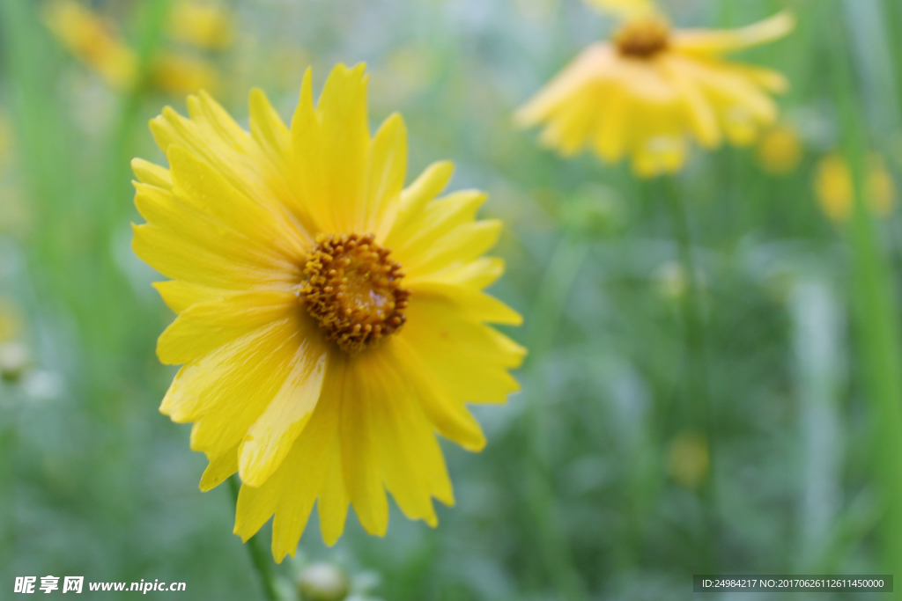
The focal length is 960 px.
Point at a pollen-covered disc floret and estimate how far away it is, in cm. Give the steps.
Position in the image: (353, 290)
Edges: (332, 236), (374, 341)
Size in the image = √((374 − 332)² + (341 − 236)²) = 113 px
Real size ≈ 1.3 cm
Depth = focal length × real size ÷ size in the image = 960 × 1.3 ÷ 113 = 11.0 cm
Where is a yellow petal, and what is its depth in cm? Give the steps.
Position in the image: (363, 445)
Edges: (355, 357), (372, 533)
Size in the image = √((372 − 355)² + (533 − 357)²) = 177 px
Real size ≈ 2.0 cm
Depth = focal length × real size ÷ size in the image = 960 × 2.0 ÷ 177 = 10.8 cm
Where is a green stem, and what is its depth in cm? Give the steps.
Position in the image: (697, 362)
Edges: (675, 180), (713, 572)
Size in the image = √((713 − 675)² + (572 − 180)²) = 394 px
Real size ≈ 6.8 cm
Depth = focal length × real size ÷ size in the image = 960 × 6.8 ÷ 394 = 16.6 cm
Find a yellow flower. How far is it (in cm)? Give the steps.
Position in the image: (321, 310)
Edges: (255, 90), (381, 533)
Size in the image = √((381 − 255)² + (533 − 90)²) = 461 px
Real size ≈ 5.2 cm
Depth = focal length × real size ÷ size in the image = 960 × 5.2 ÷ 461 = 10.8 cm
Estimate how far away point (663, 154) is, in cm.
16.0
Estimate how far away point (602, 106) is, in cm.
17.4
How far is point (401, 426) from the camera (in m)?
0.112
